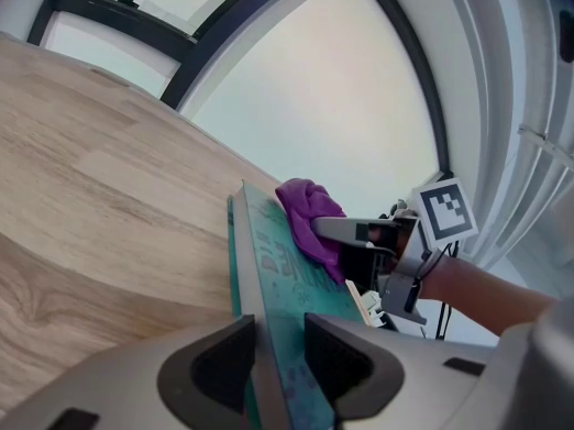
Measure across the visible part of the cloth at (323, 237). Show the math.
Real size ≈ 15.2 cm
Edges: (300, 178), (341, 284)
Size in pixels = √((341 − 300)² + (284 − 178)²) = 114 px
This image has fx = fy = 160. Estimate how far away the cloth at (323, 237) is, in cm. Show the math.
Depth = focal length × real size ÷ size in pixels = 160 × 15.2 ÷ 114 = 21.3 cm
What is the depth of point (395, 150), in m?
0.85
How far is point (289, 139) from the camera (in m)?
0.75
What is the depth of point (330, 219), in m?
0.19
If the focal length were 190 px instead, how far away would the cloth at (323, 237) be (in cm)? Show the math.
Depth = focal length × real size ÷ size in pixels = 190 × 15.2 ÷ 114 = 25.3 cm
